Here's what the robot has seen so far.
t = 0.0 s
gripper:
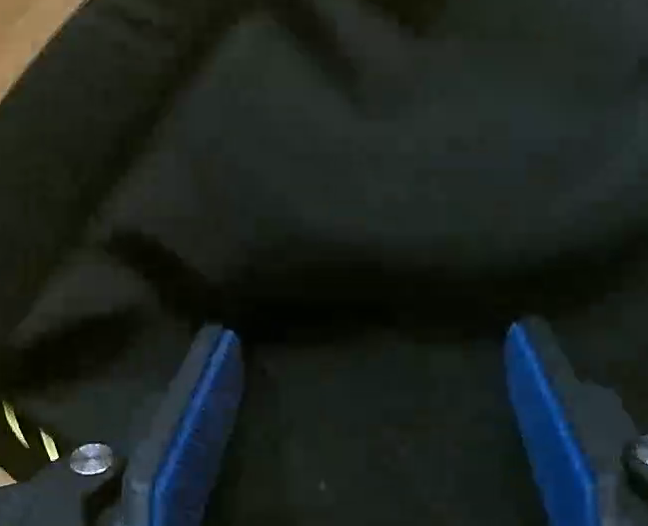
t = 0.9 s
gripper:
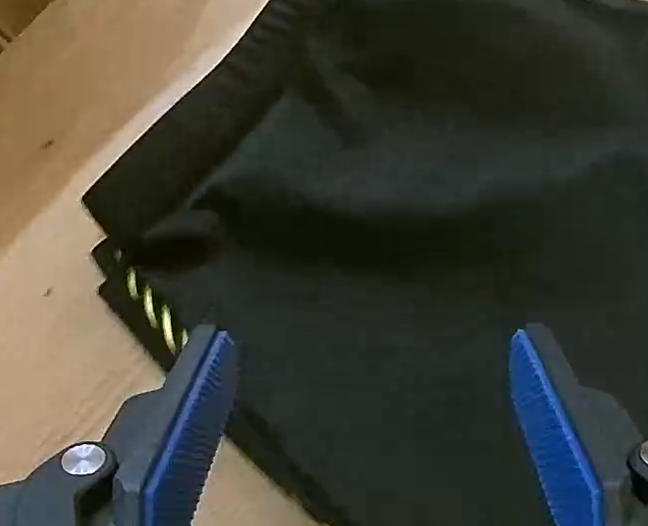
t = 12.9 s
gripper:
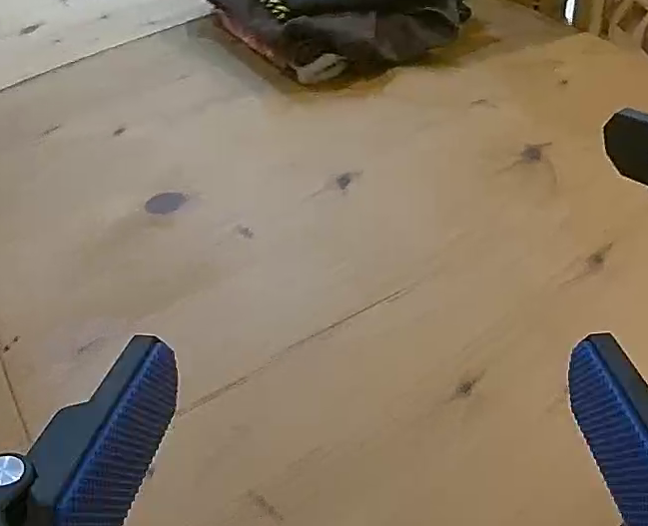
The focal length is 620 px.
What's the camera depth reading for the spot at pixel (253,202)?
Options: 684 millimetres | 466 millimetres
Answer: 466 millimetres
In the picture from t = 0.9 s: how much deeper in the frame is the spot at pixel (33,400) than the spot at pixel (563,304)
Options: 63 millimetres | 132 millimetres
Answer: 63 millimetres
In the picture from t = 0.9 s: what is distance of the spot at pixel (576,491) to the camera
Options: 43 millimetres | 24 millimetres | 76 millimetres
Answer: 76 millimetres
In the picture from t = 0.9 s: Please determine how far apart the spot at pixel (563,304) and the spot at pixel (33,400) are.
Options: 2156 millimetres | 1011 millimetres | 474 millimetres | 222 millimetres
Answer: 222 millimetres
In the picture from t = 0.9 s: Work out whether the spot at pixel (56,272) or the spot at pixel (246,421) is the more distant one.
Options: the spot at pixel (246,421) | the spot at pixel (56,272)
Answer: the spot at pixel (56,272)
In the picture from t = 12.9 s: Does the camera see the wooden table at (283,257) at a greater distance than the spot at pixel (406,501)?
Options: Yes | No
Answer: Yes
